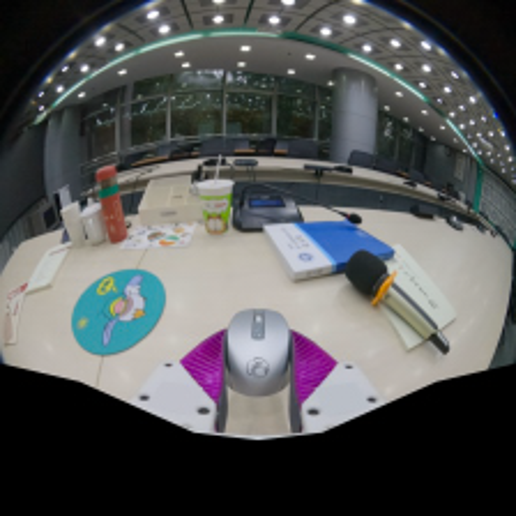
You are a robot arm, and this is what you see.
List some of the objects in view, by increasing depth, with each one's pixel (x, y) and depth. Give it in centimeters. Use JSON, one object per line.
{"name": "teal round mouse pad", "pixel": [123, 307], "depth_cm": 29.2}
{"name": "black microphone", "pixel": [365, 270], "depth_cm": 31.6}
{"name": "red bottle", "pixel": [107, 178], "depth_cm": 38.9}
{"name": "white bottle", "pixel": [90, 217], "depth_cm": 41.6}
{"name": "blue and white box", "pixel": [316, 247], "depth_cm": 43.5}
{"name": "green and white cup", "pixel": [217, 194], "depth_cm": 44.7}
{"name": "sticker sheet", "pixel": [171, 236], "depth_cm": 51.6}
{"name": "beige box", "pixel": [167, 199], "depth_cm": 58.5}

